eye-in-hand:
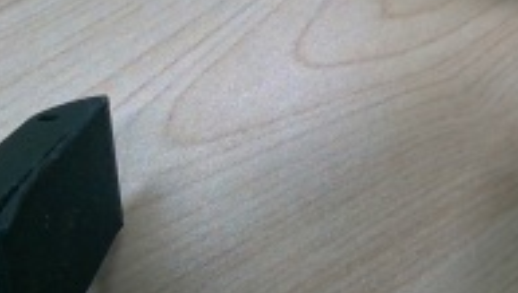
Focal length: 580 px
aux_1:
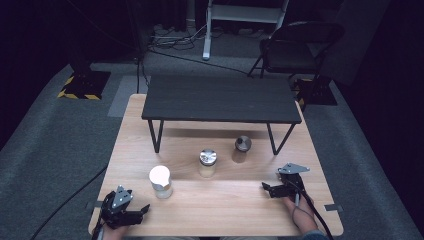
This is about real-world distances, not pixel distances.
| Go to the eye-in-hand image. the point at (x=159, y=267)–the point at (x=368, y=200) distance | 5.1 centimeters |
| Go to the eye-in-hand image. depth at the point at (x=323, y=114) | 14.9 centimeters |
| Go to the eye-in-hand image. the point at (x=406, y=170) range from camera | 14.2 centimeters |
